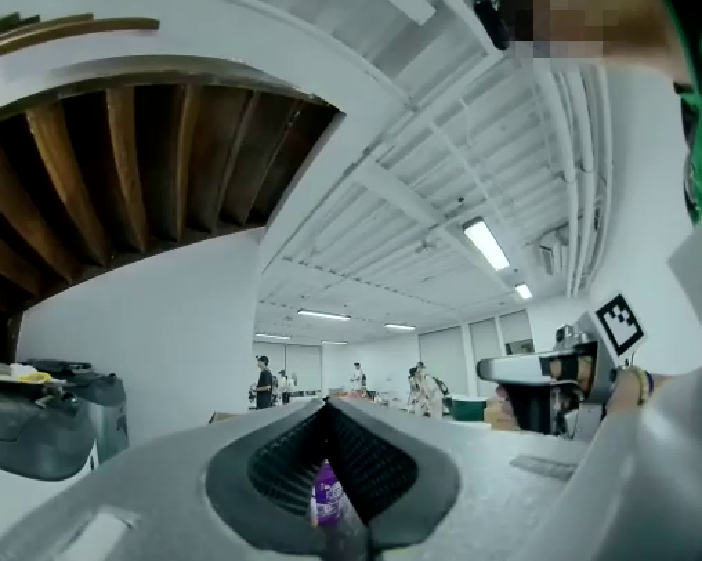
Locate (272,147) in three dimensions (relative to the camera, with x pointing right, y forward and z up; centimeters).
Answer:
(-44.2, 107.9, 79.9)

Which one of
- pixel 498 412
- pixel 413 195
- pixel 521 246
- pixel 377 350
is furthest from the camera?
pixel 377 350

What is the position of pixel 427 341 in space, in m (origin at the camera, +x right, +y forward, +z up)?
(2.206, 5.677, -1.724)

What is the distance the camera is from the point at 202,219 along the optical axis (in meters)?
1.331

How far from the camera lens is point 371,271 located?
312.0 centimetres

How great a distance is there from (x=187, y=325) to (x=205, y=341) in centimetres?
18.1

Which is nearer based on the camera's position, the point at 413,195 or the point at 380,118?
the point at 380,118

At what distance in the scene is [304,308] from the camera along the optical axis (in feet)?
14.023

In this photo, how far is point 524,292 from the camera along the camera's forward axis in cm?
347.8

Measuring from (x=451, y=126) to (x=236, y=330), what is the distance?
7.252 ft

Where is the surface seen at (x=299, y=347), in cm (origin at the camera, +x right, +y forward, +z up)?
(-148.8, 571.5, -194.5)

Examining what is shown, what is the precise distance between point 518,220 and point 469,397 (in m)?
4.580

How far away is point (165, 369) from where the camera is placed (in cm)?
101.6

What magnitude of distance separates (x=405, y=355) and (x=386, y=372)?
0.738 metres

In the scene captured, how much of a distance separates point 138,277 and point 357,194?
1.870 m

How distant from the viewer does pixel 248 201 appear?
4.747 feet

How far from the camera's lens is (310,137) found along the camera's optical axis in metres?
1.212

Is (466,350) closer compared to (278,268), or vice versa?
(278,268)

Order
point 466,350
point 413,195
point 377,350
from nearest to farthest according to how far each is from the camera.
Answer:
point 413,195 → point 466,350 → point 377,350

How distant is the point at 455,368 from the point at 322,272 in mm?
4489

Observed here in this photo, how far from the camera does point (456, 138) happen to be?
133.2cm

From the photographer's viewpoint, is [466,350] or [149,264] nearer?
[149,264]

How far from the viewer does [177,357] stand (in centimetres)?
110.3
